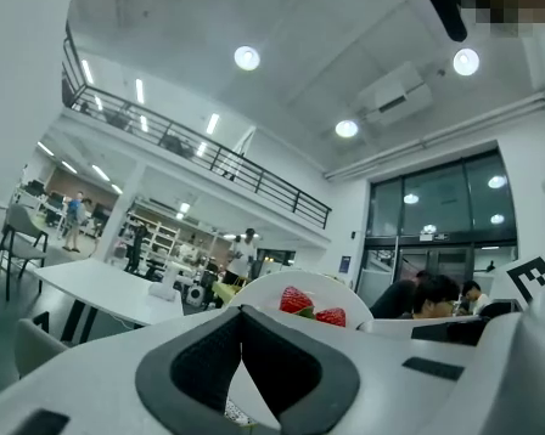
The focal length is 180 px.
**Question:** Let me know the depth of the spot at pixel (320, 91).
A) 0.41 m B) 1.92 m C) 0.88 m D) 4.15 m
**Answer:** D

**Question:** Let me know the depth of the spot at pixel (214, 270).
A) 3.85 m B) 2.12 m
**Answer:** A

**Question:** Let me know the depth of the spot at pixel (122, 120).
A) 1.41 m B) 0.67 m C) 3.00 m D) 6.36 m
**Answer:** C

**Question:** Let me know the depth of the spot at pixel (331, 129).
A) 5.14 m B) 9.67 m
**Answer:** A

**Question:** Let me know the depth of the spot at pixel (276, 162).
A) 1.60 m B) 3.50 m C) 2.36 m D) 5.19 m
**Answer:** D

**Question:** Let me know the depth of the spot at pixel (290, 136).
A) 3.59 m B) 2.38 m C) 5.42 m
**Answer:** C

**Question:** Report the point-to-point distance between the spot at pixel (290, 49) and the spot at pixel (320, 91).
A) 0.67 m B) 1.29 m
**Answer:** B

